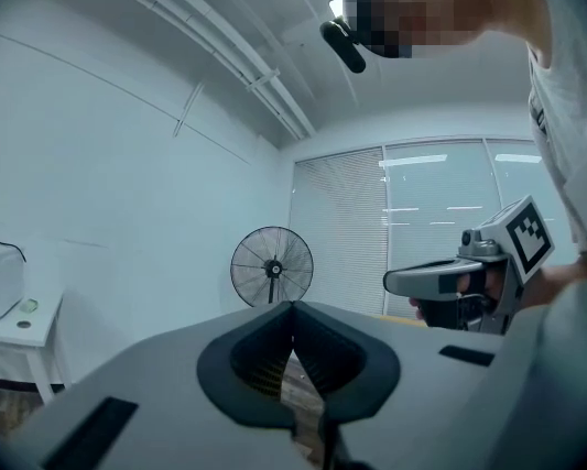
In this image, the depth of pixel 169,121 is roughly 1.01 m.
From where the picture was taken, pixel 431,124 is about 1.33 m away.
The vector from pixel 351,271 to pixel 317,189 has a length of 1.01 m.
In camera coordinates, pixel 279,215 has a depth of 2.16 m.
